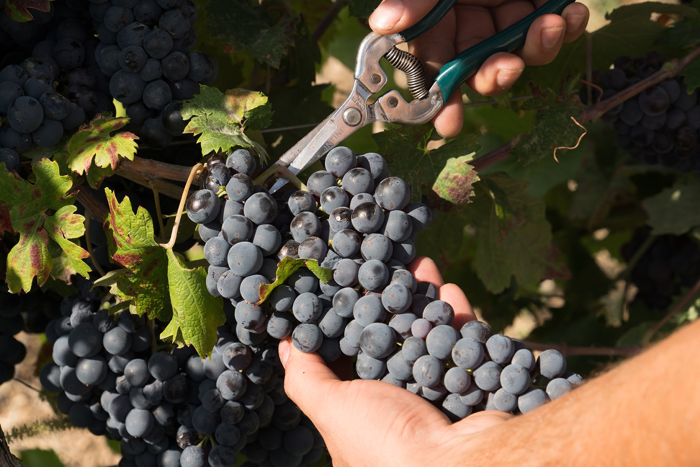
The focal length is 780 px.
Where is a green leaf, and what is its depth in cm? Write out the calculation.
Pixel: (138, 259)
Opposite edges: (108, 188), (157, 319)
Size in the image = sqrt((157 - 108)^2 + (319 - 188)^2) = 140 px
Real size ≈ 7.4 cm
Distance from the camera = focal length * real size / size in the image = 780 * 7.4 / 140 = 41.2 cm
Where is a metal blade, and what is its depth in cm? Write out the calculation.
Pixel: (327, 134)
Opposite edges: (269, 190), (370, 93)
Size in the image = sqrt((370 - 269)^2 + (190 - 93)^2) = 140 px
Real size ≈ 7.9 cm
Distance from the camera = focal length * real size / size in the image = 780 * 7.9 / 140 = 44.0 cm
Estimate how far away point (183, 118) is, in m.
0.424
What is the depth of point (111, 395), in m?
0.477
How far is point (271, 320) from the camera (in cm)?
40.6
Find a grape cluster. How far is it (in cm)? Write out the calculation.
Pixel: (358, 284)
Opposite edges: (203, 183), (542, 402)
Size in the image = sqrt((542 - 203)^2 + (402 - 183)^2) = 404 px
Real size ≈ 20.5 cm
Distance from the camera = focal length * real size / size in the image = 780 * 20.5 / 404 = 39.6 cm
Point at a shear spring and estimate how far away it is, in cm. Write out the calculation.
Pixel: (409, 70)
Opposite edges: (392, 47), (427, 96)
Size in the image = sqrt((427 - 392)^2 + (96 - 47)^2) = 60 px
Real size ≈ 3.6 cm
Distance from the camera = focal length * real size / size in the image = 780 * 3.6 / 60 = 46.8 cm
